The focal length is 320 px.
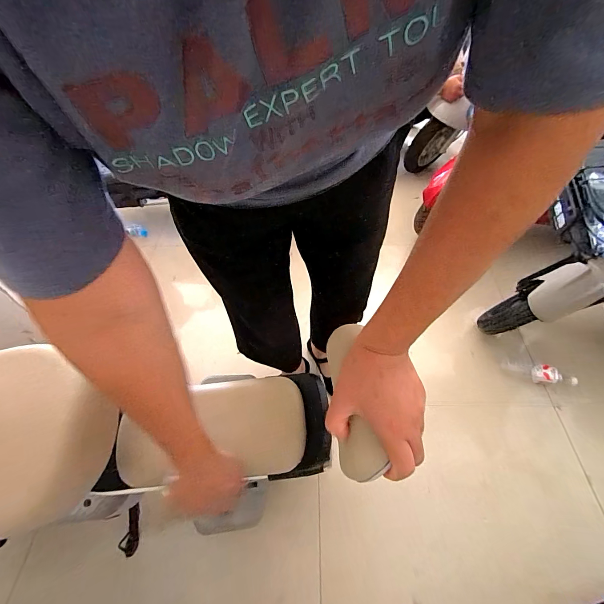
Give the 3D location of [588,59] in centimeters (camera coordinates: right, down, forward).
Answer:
(14.1, -12.0, 15.7)

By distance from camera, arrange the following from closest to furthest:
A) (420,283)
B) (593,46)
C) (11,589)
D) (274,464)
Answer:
(593,46), (420,283), (274,464), (11,589)

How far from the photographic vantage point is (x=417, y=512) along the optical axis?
0.939 metres

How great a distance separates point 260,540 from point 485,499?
68.7 centimetres

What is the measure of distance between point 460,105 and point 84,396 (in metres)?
0.573

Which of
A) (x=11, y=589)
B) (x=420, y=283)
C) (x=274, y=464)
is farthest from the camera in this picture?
(x=11, y=589)

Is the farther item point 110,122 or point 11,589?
point 11,589

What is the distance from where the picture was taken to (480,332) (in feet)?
3.987

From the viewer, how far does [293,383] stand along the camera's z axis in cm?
54.3

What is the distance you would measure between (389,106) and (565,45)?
8.7cm

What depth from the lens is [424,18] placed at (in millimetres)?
158

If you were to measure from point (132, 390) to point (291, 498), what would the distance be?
833 mm

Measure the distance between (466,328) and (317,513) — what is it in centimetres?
84.6

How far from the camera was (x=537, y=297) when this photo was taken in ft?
3.509

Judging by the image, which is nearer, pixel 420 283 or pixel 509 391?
pixel 420 283

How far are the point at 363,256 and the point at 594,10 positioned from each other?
1.753 feet

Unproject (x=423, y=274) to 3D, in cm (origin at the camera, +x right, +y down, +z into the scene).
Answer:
(10.5, -2.4, 27.8)

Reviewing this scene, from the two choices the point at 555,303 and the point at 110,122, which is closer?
the point at 110,122

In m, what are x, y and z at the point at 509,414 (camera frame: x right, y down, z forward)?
(0.713, 0.385, 1.093)

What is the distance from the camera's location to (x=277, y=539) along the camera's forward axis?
91.9cm

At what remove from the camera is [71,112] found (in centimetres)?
16.3

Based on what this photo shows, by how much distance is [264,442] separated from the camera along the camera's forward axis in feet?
1.631

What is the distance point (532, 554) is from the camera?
86.3 cm
